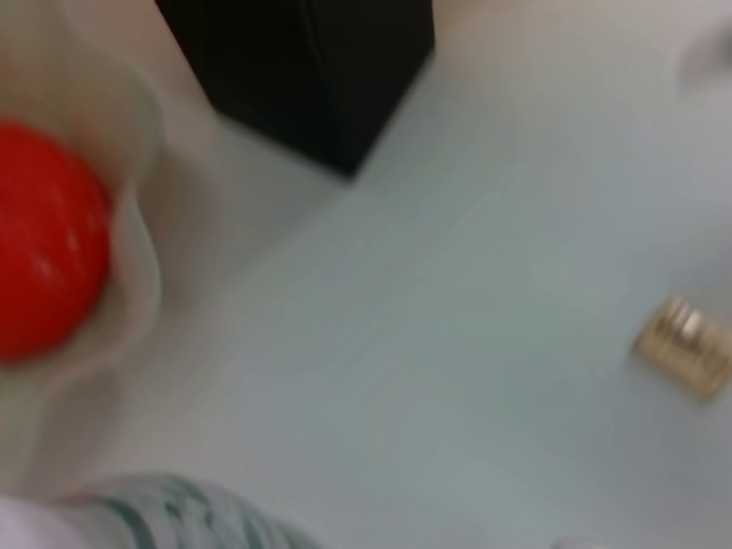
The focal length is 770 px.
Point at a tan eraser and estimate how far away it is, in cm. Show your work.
Position in the image: (690, 346)
Opposite edges: (650, 320), (731, 374)
Apparent size = √((731 − 650)² + (374 − 320)²) = 97 px
Real size ≈ 3.1 cm
Distance = focal length × real size / apparent size = 770 × 3.1 / 97 = 24.6 cm
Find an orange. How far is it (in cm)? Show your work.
Position in the image: (45, 242)
Opposite edges: (55, 142), (55, 347)
Apparent size = 347 − 142 = 205 px
Real size ≈ 7.5 cm
Distance = focal length × real size / apparent size = 770 × 7.5 / 205 = 28.2 cm
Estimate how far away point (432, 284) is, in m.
0.288
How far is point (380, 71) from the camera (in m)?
0.299
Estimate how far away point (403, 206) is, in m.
0.297
